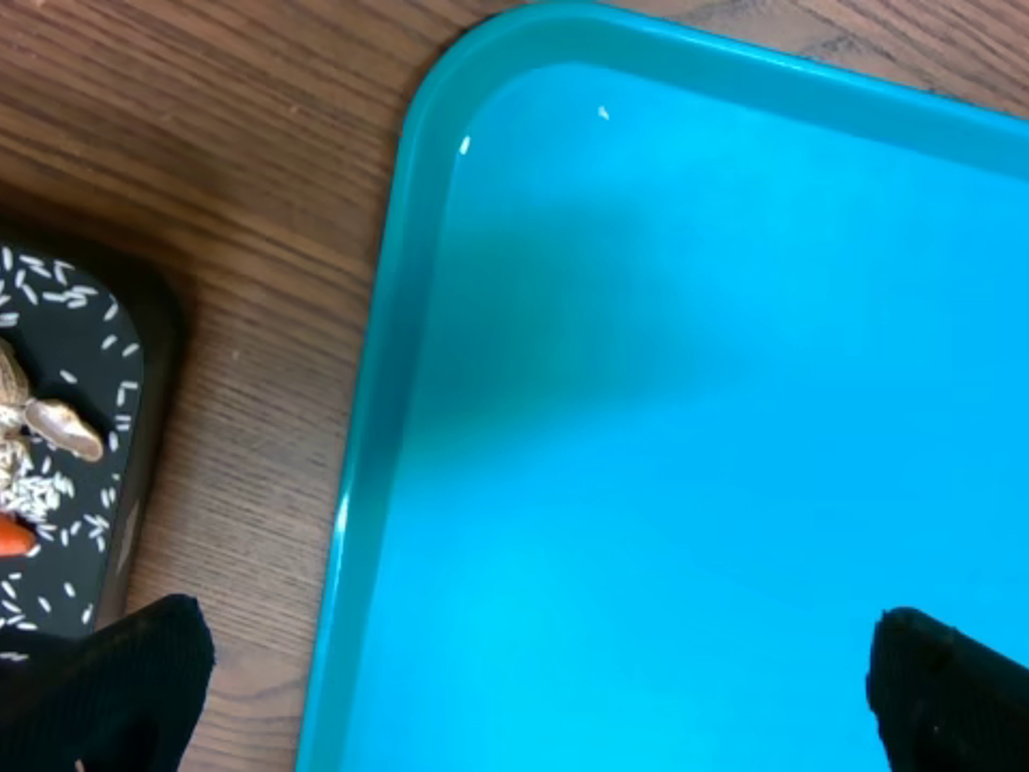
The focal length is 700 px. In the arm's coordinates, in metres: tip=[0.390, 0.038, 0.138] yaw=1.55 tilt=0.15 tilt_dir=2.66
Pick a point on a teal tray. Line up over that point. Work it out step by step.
Teal tray: at (794, 378)
Going straight down, the gripper lands at: (511, 353)
Error right in the image ≈ 0.097 m
Error up in the image ≈ -0.010 m
Image right, in the arm's axes = (cos(yaw), sin(yaw)) = (cos(1.55), sin(1.55)) = (0.021, 1.000)
Image up, in the arm's axes = (-sin(yaw), cos(yaw)) = (-1.000, 0.021)
Move = error right × image right + error up × image up = 0.097 × (0.021, 1.000) + (-0.010) × (-1.000, 0.021) = (0.012, 0.097) m
Target = tip + move = (0.390, 0.038) + (0.012, 0.097) = (0.402, 0.135) m
Length of the move = √(0.012² + 0.097²) = 0.098 m
Lined up already (within 0.02 m)? 0.098 ≥ 0.02, so no
